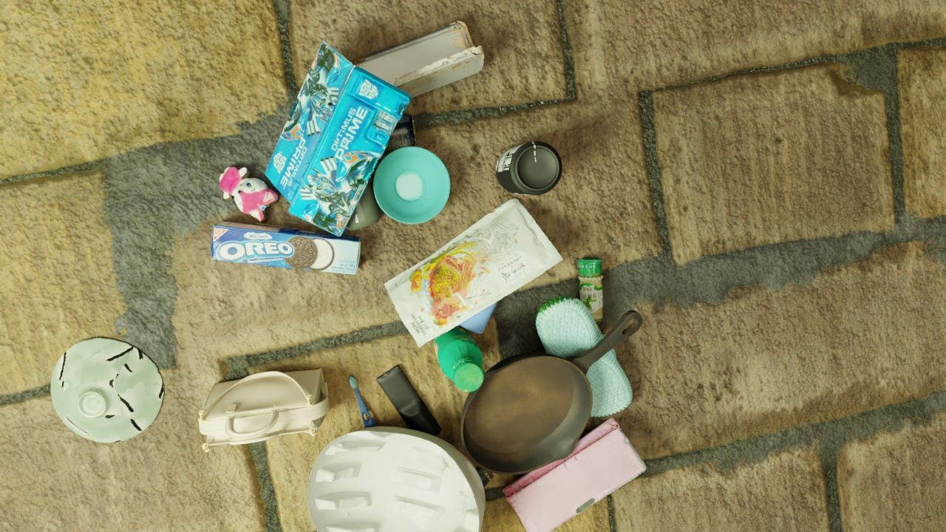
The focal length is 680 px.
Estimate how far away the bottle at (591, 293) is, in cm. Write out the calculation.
Edges: (593, 257), (596, 322)
Real span ~ 11.1 cm
Apparent span = sqrt((596 - 593)**2 + (322 - 257)**2) = 65 px
Distance from the camera = focal length * real span / apparent span = 680 * 11.1 / 65 = 116.1 cm
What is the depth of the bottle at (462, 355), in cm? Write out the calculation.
Edges: (445, 332), (477, 389)
Real span ~ 10.1 cm
Apparent span = sqrt((477 - 445)**2 + (389 - 332)**2) = 65 px
Distance from the camera = focal length * real span / apparent span = 680 * 10.1 / 65 = 105.7 cm
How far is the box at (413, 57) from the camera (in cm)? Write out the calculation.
Edges: (357, 66), (465, 24)
Real span ~ 18.2 cm
Apparent span = sqrt((465 - 357)**2 + (66 - 24)**2) = 116 px
Distance from the camera = focal length * real span / apparent span = 680 * 18.2 / 116 = 106.7 cm
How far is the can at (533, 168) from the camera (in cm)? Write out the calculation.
Edges: (496, 168), (561, 168)
Real span ~ 10.4 cm
Apparent span = 561 - 496 = 65 px
Distance from the camera = focal length * real span / apparent span = 680 * 10.4 / 65 = 108.8 cm
